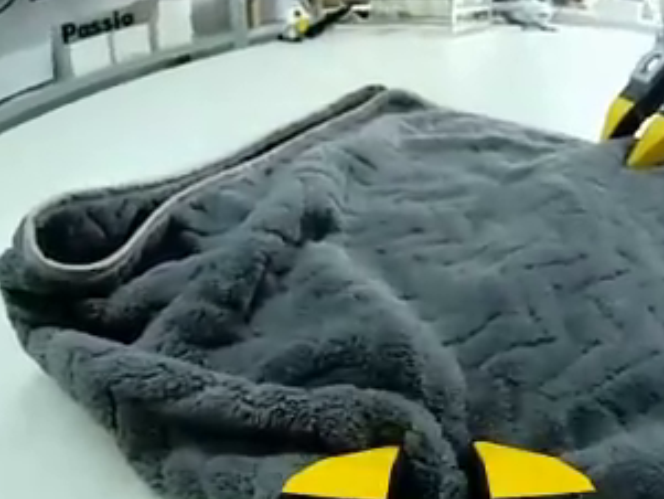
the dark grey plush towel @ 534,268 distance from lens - 7 inches
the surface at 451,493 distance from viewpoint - 4 inches
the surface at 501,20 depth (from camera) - 53 inches
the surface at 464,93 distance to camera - 19 inches
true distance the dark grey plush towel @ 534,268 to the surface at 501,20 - 58 inches
